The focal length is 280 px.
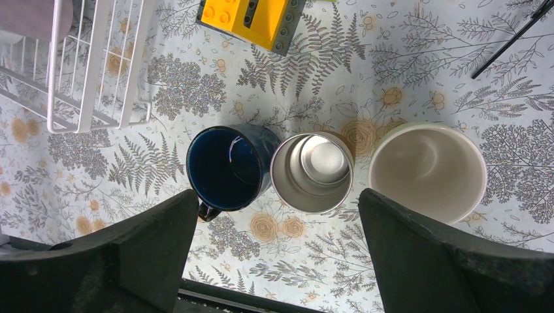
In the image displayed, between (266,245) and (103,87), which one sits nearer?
(266,245)

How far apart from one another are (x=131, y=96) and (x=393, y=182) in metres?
0.33

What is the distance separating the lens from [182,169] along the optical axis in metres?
0.41

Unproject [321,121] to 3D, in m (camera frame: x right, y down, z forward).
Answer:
(0.049, -0.045, 0.332)

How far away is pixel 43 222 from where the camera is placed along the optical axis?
0.55 m

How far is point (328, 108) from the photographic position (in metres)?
0.33

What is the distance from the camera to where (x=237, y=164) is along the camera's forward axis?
0.37 m

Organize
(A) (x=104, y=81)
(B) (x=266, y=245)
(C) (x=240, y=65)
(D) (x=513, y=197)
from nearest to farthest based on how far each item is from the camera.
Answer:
(D) (x=513, y=197) < (C) (x=240, y=65) < (B) (x=266, y=245) < (A) (x=104, y=81)

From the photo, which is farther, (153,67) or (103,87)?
(103,87)

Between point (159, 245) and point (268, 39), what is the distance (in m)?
0.27

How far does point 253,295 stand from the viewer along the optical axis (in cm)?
41.3

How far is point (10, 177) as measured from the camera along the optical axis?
1.837 feet

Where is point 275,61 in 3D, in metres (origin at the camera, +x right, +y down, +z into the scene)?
(-0.005, -0.118, 0.338)

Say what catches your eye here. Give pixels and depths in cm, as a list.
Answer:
- steel mug (313,171): 34.4 cm
- pale green mug (428,169): 30.0 cm
- navy mug (229,166): 36.9 cm

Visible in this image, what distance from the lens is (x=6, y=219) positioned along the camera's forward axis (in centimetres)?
59.0

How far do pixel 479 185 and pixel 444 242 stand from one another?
6.28 inches

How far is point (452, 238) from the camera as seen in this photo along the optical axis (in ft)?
0.26

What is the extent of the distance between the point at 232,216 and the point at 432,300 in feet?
1.11
